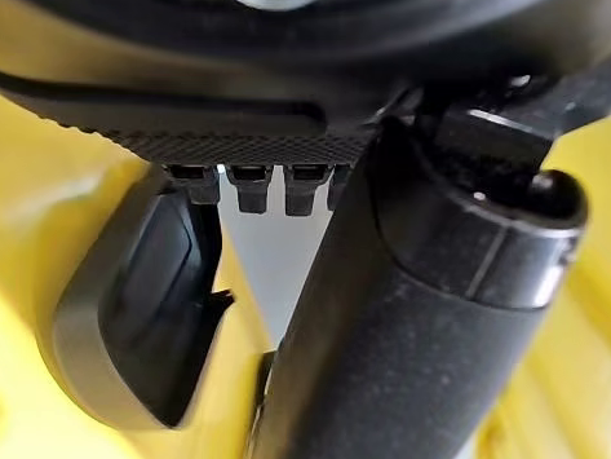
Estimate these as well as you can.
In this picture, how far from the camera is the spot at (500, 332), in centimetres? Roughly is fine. 8 centimetres
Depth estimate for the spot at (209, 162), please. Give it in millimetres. 108 millimetres
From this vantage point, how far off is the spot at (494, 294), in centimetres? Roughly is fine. 7 centimetres
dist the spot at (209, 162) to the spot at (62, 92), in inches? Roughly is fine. 2 inches
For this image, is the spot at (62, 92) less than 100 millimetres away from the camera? yep
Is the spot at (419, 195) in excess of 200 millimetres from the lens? nope
